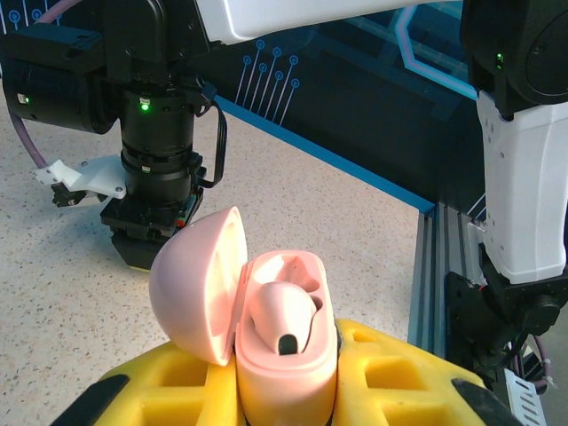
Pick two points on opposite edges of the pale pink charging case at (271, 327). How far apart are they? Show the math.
True size ~ 4.4 cm
Edges: (180, 231), (334, 393)
Size in the image = sqrt((334 - 180)**2 + (393 - 231)**2) = 224 px
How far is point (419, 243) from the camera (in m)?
0.58
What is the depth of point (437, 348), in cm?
42.1
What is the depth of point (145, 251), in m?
0.32
